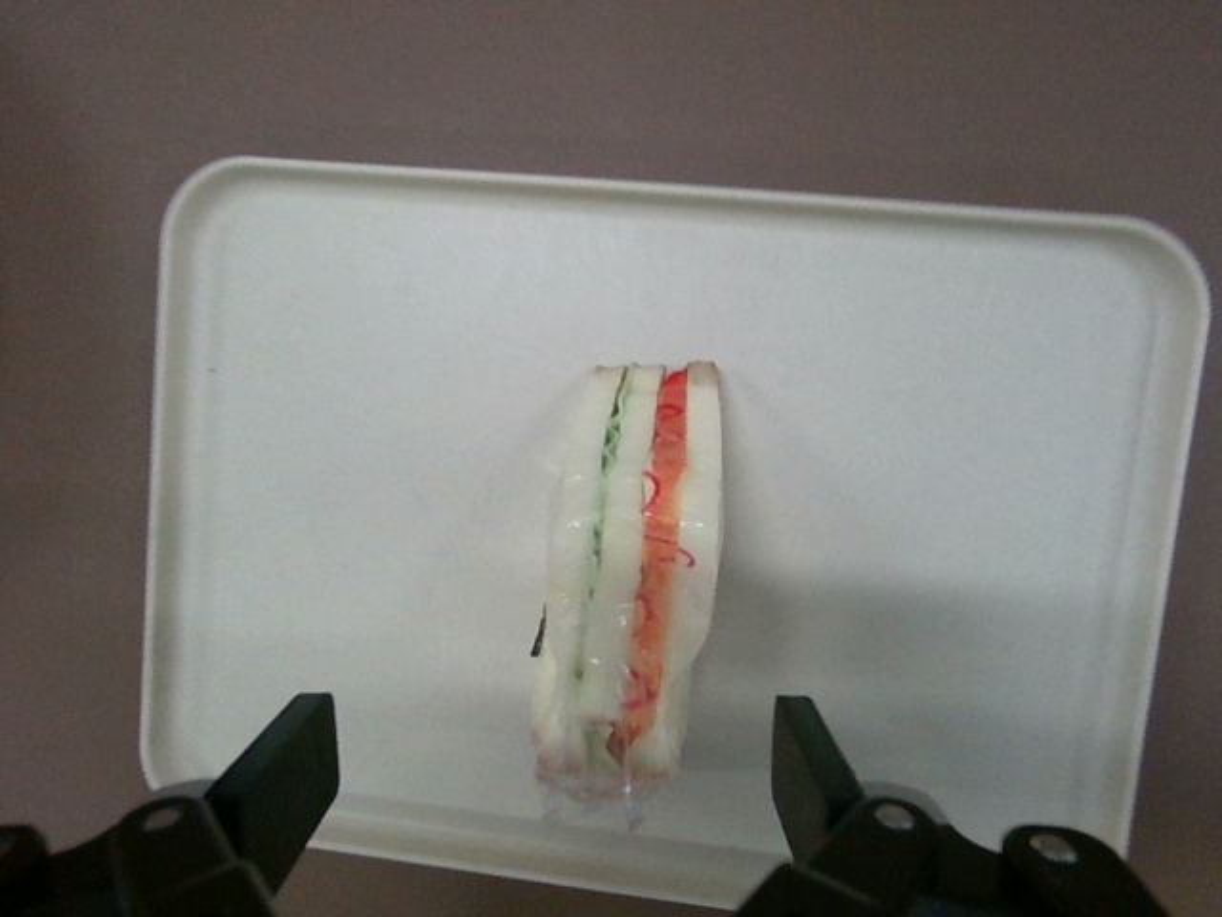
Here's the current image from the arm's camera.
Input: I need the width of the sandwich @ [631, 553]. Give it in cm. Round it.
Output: 5 centimetres
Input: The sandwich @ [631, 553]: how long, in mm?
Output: 140 millimetres
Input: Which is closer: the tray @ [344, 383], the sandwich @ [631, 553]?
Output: the sandwich
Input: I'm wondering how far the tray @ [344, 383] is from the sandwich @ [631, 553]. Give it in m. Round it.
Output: 0.15 metres
